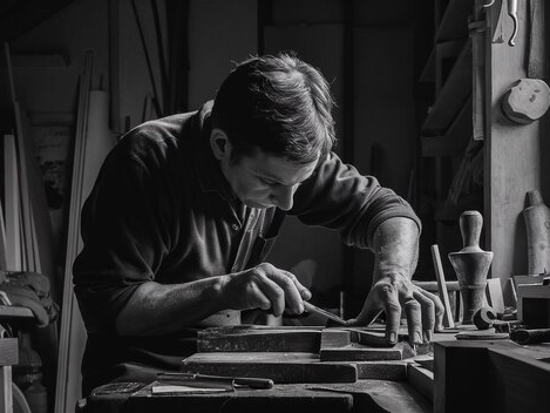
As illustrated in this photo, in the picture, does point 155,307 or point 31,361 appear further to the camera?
point 31,361

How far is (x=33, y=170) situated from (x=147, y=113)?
1005mm

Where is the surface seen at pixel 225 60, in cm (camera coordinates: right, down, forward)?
(-41, -120, 669)

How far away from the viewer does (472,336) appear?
1.68 m

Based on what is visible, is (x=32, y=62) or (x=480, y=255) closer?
(x=480, y=255)

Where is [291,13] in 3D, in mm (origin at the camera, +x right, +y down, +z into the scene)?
(137, -1603, 6741)

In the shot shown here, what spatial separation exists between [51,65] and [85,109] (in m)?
0.58

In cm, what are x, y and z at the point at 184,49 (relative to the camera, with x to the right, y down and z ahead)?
(-74, -129, 672)

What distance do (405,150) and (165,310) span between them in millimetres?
4764

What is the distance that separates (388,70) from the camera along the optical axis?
21.8 ft

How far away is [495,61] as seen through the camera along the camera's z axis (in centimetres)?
275

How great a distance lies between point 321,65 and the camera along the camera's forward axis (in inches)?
261

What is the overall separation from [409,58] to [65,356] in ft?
11.6

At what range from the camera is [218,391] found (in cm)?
136

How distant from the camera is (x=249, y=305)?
183 centimetres

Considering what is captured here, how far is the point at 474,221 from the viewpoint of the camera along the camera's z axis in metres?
2.19

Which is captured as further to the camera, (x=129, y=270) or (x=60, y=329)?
(x=60, y=329)

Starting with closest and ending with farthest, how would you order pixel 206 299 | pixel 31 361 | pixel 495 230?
1. pixel 206 299
2. pixel 495 230
3. pixel 31 361

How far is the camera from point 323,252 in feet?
21.3

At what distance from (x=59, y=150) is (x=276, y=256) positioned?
6.16 feet

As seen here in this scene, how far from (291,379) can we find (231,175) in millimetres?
773

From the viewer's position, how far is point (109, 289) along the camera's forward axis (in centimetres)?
205

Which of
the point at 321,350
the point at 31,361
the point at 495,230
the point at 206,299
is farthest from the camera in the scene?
the point at 31,361
